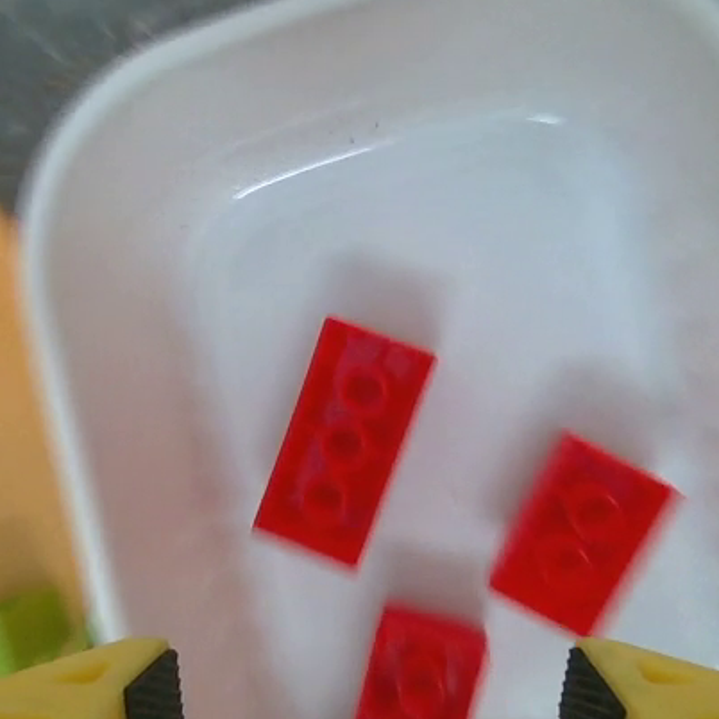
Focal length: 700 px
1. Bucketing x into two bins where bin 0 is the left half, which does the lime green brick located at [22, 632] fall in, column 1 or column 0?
column 0
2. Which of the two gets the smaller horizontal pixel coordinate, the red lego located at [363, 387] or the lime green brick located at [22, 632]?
the lime green brick
